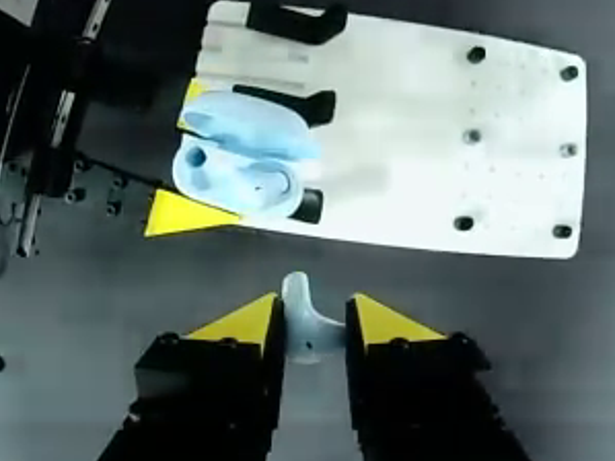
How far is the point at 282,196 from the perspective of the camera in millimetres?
158

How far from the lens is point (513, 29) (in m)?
0.282

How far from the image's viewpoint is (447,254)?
0.295 metres

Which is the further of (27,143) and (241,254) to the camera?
(241,254)

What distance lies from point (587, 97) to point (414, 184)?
0.164 m

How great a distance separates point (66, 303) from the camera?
309mm

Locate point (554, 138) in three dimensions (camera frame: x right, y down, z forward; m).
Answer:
(0.183, -0.061, 0.281)

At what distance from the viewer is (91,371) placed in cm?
31.2

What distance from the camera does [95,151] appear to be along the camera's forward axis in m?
0.301

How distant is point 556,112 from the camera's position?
280 mm

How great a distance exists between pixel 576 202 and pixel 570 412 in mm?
182

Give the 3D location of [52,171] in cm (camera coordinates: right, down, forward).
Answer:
(-11.0, -2.0, 16.5)

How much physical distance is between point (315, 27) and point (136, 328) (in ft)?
0.827

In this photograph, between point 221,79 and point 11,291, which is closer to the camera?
point 221,79

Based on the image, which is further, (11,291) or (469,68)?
(11,291)

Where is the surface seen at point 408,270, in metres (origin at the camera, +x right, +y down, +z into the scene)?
(0.069, 0.029, 0.297)

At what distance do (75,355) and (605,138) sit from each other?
18.12 inches

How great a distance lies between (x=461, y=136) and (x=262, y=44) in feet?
0.509

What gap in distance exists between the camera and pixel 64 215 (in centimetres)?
30.4

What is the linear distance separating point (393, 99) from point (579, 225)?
0.564 feet

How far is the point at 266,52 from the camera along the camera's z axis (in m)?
0.285
